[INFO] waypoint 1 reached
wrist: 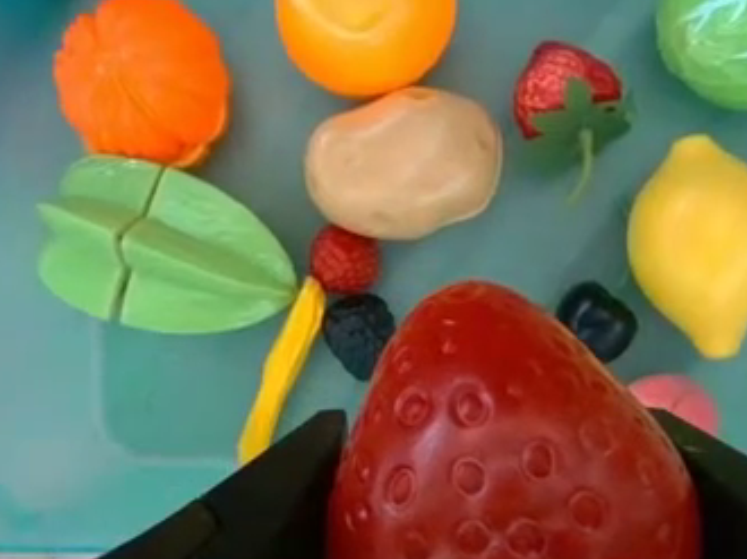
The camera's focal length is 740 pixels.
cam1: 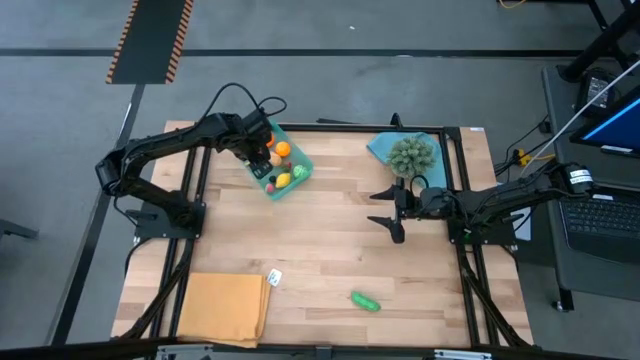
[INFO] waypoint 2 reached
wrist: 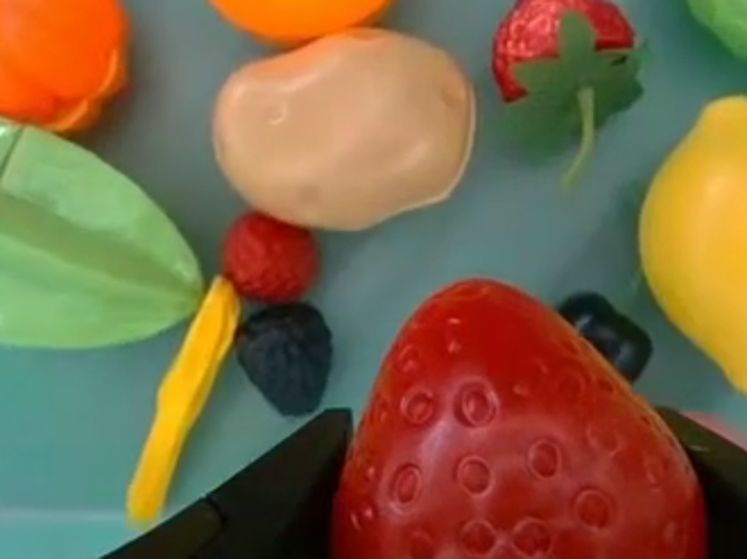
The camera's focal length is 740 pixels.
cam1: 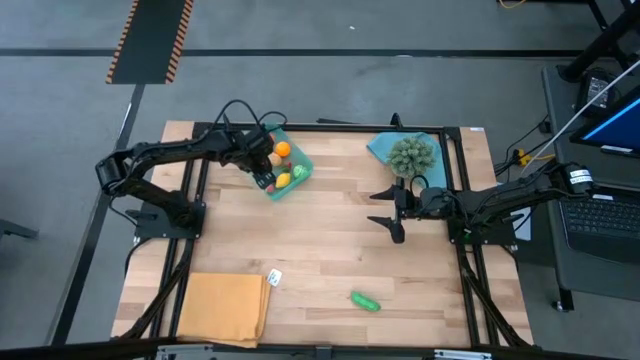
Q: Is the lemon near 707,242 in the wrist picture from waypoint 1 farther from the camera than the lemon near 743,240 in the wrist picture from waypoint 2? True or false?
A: true
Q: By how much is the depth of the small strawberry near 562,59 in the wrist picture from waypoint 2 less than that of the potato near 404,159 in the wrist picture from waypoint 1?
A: 0.045m
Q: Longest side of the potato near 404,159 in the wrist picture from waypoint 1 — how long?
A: 0.057m
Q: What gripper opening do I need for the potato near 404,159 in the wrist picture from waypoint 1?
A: 0.041m
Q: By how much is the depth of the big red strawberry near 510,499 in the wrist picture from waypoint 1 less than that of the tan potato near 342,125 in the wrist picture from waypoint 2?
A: 0.081m
